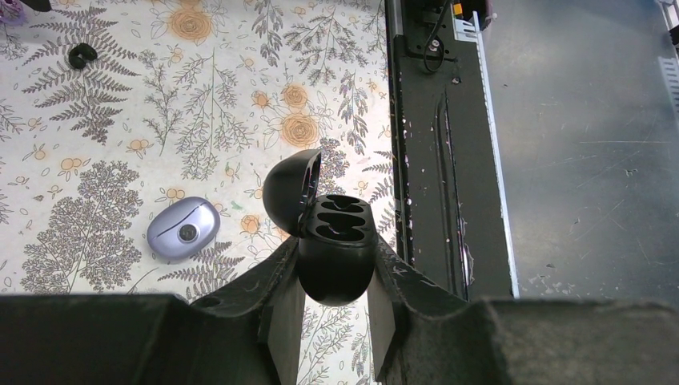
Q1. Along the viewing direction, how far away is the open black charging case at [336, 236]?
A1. 101 millimeters

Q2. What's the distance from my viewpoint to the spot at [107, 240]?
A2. 309 millimeters

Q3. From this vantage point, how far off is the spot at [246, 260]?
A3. 333 millimeters

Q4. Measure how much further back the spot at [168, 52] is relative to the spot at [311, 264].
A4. 270 millimeters

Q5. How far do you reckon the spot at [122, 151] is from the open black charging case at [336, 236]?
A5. 317 millimeters

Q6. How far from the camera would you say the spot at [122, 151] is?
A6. 332 millimeters

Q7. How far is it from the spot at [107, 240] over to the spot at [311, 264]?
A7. 293 millimeters

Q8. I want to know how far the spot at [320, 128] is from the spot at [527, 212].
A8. 271 millimeters

